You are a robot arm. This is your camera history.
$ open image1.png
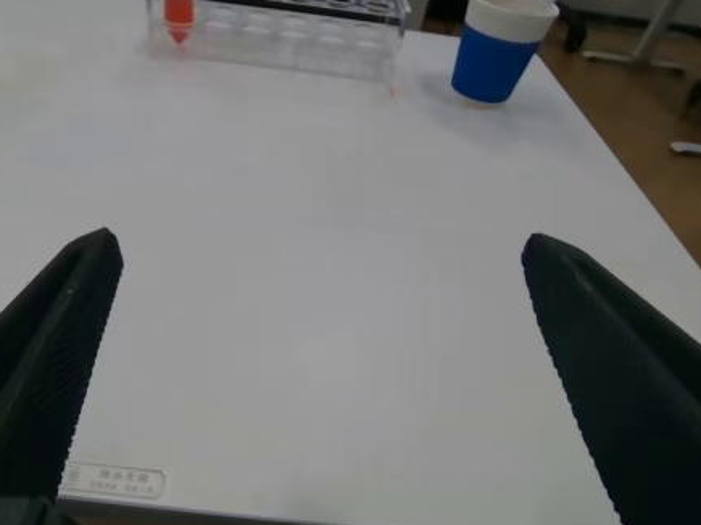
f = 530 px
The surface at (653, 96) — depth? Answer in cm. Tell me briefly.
The depth of the surface at (653, 96) is 269.8 centimeters.
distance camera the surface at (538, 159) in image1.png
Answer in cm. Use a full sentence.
Judging by eye, the surface at (538, 159) in image1.png is 47.6 centimeters from the camera.
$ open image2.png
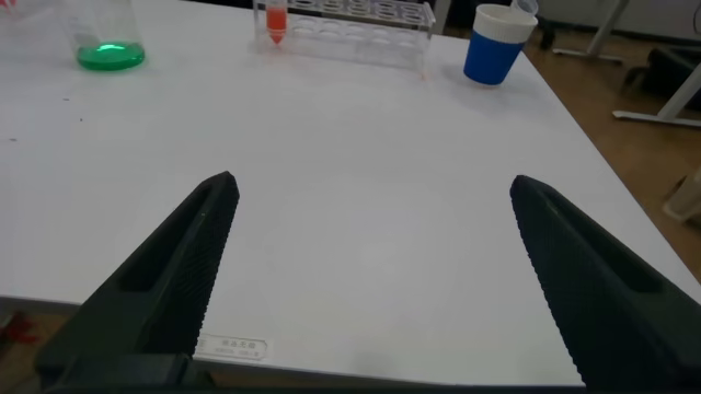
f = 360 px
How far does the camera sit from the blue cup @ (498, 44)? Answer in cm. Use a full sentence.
Relative to the camera, the blue cup @ (498, 44) sits at a depth of 45.2 centimeters.
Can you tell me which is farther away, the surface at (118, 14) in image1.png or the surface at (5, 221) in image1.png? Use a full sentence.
Given the surface at (118, 14) in image1.png and the surface at (5, 221) in image1.png, the farther one from the lens is the surface at (118, 14) in image1.png.
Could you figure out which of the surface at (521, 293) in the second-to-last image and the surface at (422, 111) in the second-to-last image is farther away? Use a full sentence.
Comparing how far the surface at (521, 293) in the second-to-last image and the surface at (422, 111) in the second-to-last image are from the camera, the farther is the surface at (422, 111) in the second-to-last image.
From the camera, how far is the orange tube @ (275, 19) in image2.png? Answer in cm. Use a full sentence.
The distance between the lens and the orange tube @ (275, 19) in image2.png is 47.7 centimeters.
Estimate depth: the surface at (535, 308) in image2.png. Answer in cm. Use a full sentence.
The distance between the lens and the surface at (535, 308) in image2.png is 26.0 centimeters.
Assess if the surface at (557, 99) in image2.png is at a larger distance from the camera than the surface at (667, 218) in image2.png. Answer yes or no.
no
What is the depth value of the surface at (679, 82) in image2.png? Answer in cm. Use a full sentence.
The surface at (679, 82) in image2.png has a depth from the camera of 219.3 centimeters.
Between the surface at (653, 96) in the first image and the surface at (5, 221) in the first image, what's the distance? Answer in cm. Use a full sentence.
Taking depth into account, the surface at (653, 96) in the first image and the surface at (5, 221) in the first image are 300.8 centimeters apart.
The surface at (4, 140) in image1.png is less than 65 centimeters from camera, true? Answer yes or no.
yes
